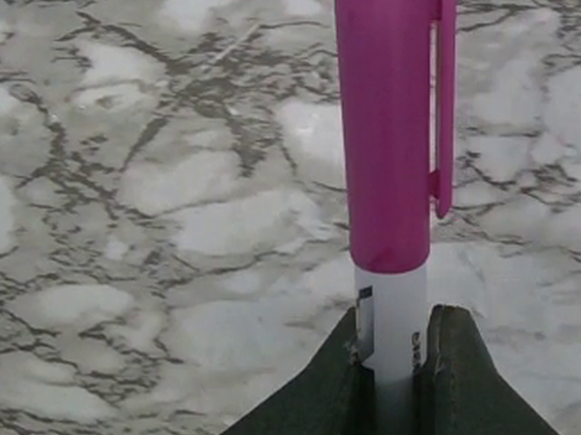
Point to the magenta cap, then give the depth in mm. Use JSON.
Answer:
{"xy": [391, 130], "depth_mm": 97}

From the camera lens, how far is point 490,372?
0.338 ft

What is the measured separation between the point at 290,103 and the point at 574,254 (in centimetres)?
7.2

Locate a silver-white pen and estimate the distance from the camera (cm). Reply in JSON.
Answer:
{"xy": [400, 308], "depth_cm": 10.7}

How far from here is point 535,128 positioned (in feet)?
0.550

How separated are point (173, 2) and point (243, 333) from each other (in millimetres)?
74

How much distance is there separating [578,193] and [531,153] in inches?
0.55

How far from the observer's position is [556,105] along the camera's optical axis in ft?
0.547

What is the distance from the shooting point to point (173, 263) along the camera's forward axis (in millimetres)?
183

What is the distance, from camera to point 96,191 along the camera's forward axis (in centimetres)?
18.4

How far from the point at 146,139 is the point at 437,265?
7.0 centimetres

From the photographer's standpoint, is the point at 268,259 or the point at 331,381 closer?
the point at 331,381

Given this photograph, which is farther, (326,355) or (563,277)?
(563,277)

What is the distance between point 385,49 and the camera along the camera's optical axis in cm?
9.3

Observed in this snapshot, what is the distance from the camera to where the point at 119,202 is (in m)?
0.183

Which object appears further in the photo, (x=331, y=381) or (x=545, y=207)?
(x=545, y=207)

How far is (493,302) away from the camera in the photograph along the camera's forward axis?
17.3 cm

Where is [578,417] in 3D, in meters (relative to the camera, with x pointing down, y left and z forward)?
(0.047, -0.067, 0.173)

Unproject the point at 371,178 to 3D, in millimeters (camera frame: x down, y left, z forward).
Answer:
(-5, -11, 99)
